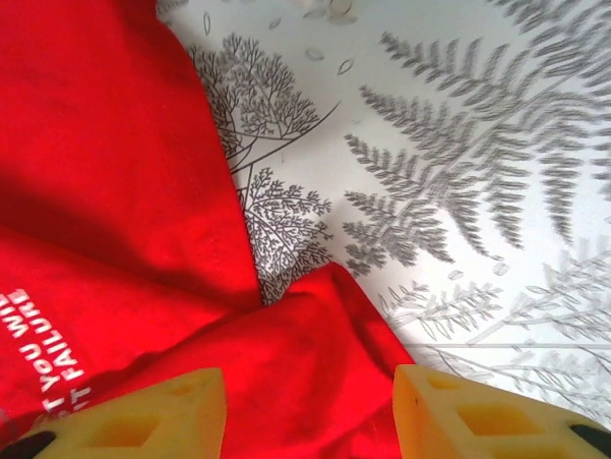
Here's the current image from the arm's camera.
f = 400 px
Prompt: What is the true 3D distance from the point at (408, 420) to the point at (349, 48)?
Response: 123 millimeters.

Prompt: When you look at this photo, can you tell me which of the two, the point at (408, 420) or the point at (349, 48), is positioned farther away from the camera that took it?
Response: The point at (349, 48).

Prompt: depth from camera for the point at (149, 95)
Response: 145 millimeters.

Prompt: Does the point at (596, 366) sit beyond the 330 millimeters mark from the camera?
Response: No.

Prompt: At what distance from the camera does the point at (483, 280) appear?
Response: 150 millimeters.

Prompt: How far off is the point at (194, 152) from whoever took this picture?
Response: 148 millimeters.

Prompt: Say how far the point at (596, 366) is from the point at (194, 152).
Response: 174 millimeters.

